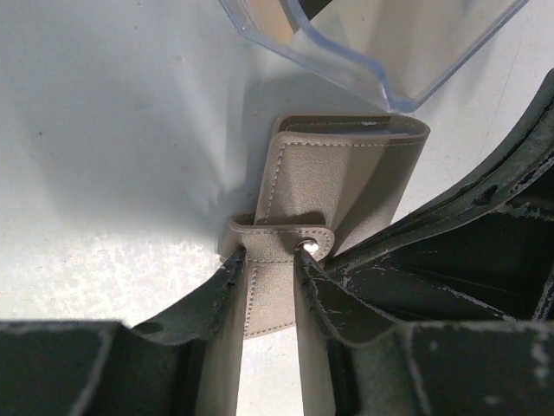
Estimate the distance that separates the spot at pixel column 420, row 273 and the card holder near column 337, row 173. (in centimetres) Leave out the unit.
5.0

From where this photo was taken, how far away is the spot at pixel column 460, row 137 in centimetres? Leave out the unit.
20.3

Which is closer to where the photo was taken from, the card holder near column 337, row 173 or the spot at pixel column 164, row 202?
spot at pixel column 164, row 202

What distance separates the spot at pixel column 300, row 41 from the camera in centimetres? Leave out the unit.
12.1

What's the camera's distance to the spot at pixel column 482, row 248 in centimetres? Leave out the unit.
12.6

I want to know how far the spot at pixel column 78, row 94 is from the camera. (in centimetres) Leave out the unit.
9.5

